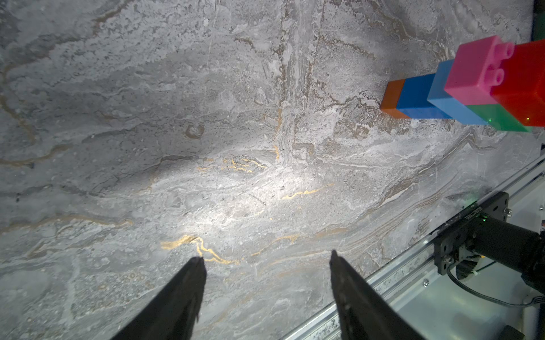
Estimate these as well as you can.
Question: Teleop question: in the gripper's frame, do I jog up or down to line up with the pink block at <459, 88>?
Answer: up

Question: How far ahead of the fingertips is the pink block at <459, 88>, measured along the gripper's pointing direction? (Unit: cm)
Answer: 7.9 cm

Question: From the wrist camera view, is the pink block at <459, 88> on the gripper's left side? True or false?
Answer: false

